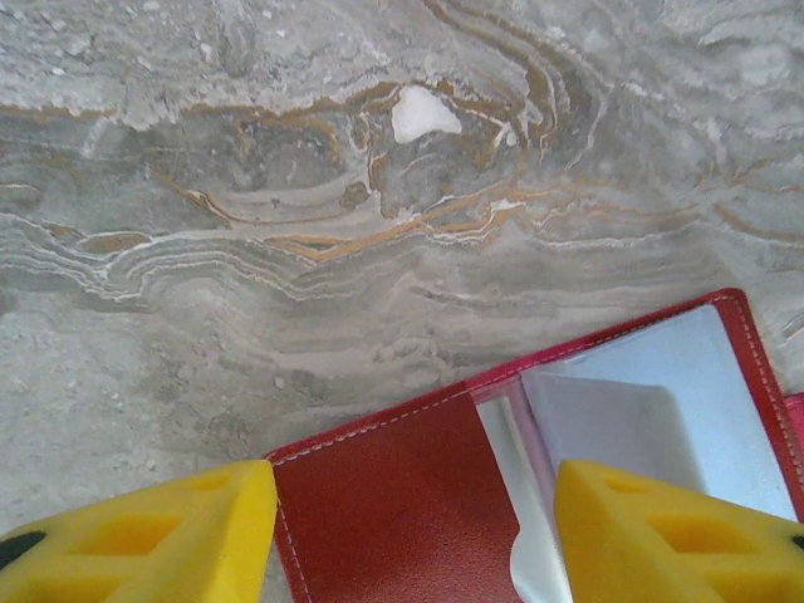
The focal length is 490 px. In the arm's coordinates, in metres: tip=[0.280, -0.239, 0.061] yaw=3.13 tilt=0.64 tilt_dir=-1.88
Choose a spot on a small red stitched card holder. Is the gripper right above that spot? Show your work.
Small red stitched card holder: pixel (400, 501)
Where the gripper would land: (383, 457)
Offset right in the picture ≈ 0.005 m
Offset up in the picture ≈ -0.012 m
Picture right, in the arm's axes = (cos(yaw), sin(yaw)) = (cos(3.13), sin(3.13)) = (-1.000, 0.012)
Picture up, in the arm's axes = (-sin(yaw), cos(yaw)) = (-0.012, -1.000)
Move = offset right · picture right + offset up · picture up = 0.005 · (-1.000, 0.012) + (-0.012) · (-0.012, -1.000) = (-0.005, 0.012) m
Goal = tip + move = (0.280, -0.239) + (-0.005, 0.012) = (0.275, -0.227) m
Distance to move = √((-0.005)² + 0.012²) = 0.013 m
Lined up (within 0.02 m)? 0.013 < 0.02, so yes
